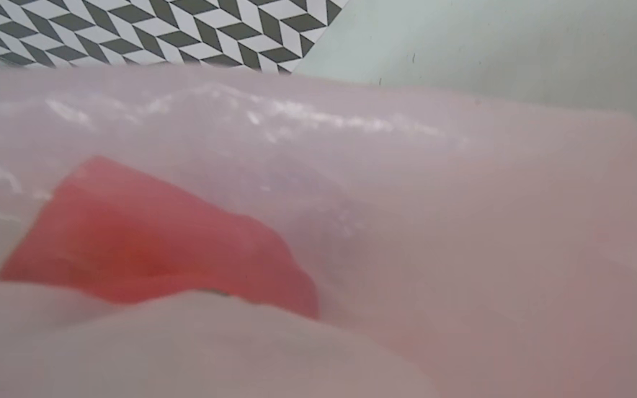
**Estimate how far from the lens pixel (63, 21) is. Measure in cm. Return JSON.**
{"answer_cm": 52.6}

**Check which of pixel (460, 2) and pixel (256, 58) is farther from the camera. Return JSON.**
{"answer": "pixel (256, 58)"}

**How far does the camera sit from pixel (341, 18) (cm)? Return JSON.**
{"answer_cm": 36.4}

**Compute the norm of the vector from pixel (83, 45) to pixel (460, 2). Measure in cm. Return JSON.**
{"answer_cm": 43.3}

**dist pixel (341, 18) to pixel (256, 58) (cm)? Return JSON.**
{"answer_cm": 15.2}

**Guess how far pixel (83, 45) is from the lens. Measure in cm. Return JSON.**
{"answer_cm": 55.0}

